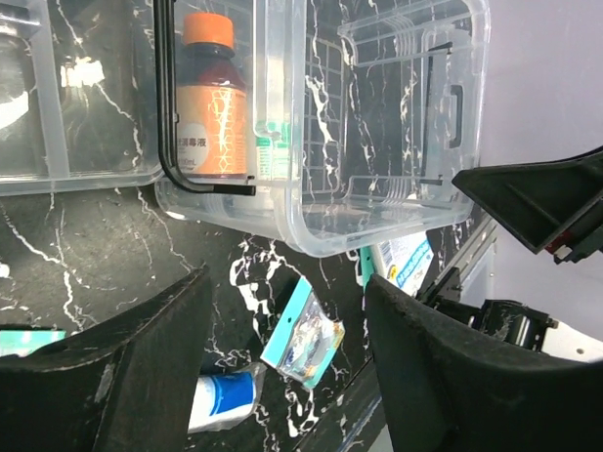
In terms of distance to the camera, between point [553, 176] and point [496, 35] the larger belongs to point [496, 35].
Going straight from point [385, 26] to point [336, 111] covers 83 millimetres.
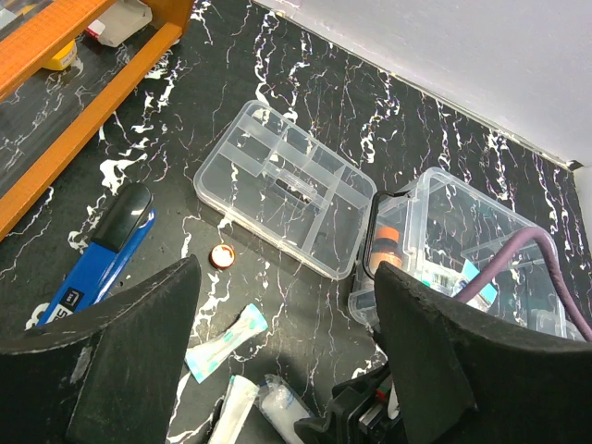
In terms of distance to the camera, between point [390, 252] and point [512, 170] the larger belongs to point [512, 170].
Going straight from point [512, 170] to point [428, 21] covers 325 millimetres.
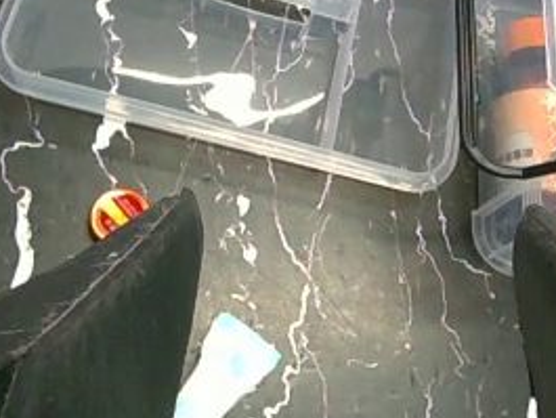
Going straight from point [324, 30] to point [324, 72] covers 22 millimetres.
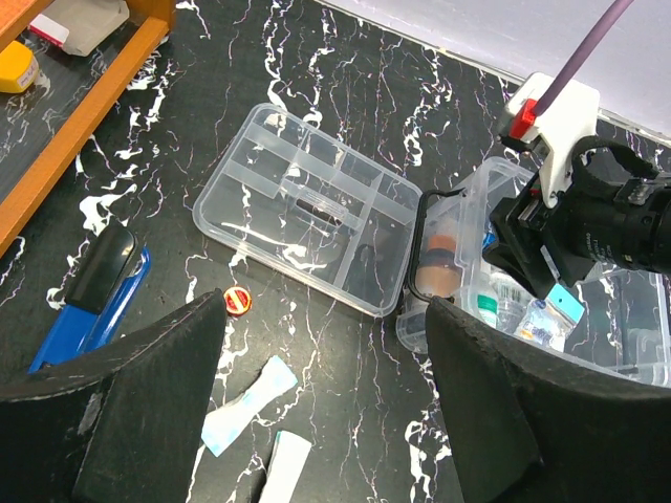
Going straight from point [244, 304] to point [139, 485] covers 274 millimetres.
